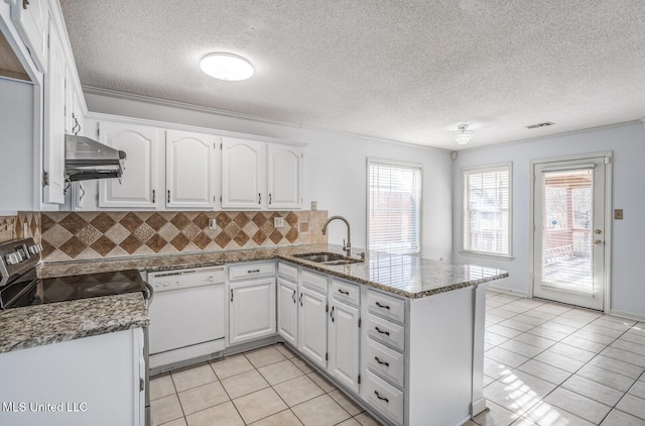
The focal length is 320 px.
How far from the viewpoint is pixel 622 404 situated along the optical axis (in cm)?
216

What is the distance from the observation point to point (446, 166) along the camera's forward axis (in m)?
5.59

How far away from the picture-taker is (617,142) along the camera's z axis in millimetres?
3873

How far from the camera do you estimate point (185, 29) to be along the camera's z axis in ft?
6.18

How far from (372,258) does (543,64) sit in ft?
6.34

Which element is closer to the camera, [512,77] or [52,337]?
[52,337]

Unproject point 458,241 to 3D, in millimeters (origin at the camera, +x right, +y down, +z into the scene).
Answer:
(2374, 503, 5602)

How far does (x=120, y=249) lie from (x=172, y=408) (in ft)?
4.72

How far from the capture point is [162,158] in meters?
2.76

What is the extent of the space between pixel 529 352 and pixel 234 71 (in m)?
3.50

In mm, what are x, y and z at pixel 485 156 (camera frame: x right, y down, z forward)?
(2636, -906, 5180)

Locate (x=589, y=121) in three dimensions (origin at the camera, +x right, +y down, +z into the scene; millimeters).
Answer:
(3110, -1064, 3730)

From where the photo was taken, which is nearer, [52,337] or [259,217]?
[52,337]

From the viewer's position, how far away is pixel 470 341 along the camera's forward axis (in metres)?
2.01

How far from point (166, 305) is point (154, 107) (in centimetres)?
186

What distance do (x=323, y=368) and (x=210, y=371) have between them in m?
0.94

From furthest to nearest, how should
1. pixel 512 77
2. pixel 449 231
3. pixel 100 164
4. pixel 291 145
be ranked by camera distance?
pixel 449 231 > pixel 291 145 > pixel 512 77 > pixel 100 164

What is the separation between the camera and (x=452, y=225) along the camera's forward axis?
5672mm

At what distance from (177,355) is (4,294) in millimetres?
1418

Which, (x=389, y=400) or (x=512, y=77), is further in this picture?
(x=512, y=77)

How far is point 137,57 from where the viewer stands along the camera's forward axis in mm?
2221

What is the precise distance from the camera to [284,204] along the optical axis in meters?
3.43

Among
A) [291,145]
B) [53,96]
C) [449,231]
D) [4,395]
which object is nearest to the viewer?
[4,395]
